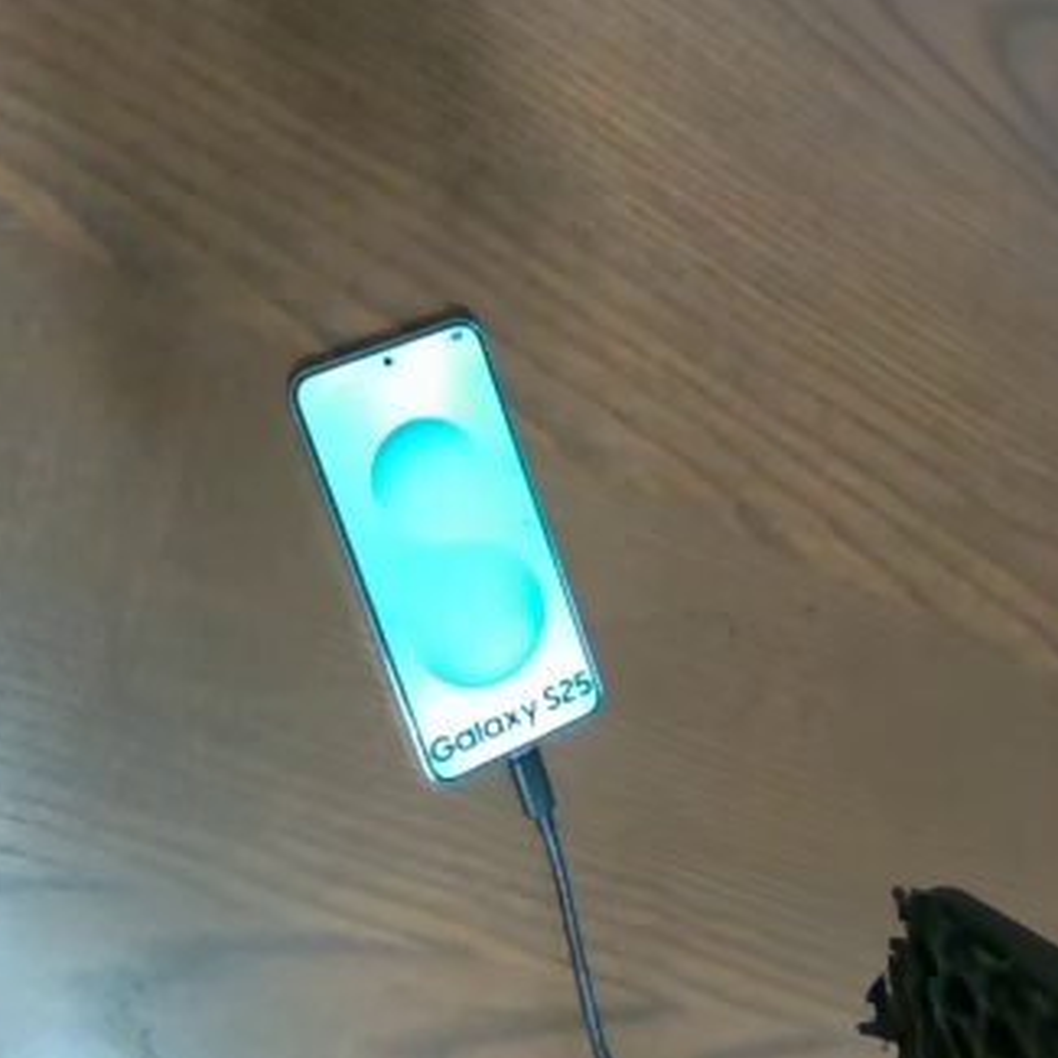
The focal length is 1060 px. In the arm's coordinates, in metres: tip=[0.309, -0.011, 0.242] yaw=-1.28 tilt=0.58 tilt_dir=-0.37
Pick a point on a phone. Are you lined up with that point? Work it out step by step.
Phone: pixel (398, 398)
Spot straight below the gripper: (121, 672)
Gap right in the picture ≈ 0.085 m
Gap up in the picture ≈ 0.089 m
Picture right, in the arm's axes = (cos(yaw), sin(yaw)) = (cos(-1.28), sin(-1.28)) = (0.287, -0.958)
Picture up, in the arm's axes = (-sin(yaw), cos(yaw)) = (0.958, 0.287)
Move = gap right × picture right + gap up × picture up = 0.085 × (0.287, -0.958) + 0.089 × (0.958, 0.287) = (0.110, -0.056) m
Target = tip + move = (0.309, -0.011) + (0.110, -0.056) = (0.419, -0.067) m
Length of the move = √(0.110² + (-0.056)²) = 0.123 m
Lined up (within 0.02 m)? 0.123 ≥ 0.02, so no
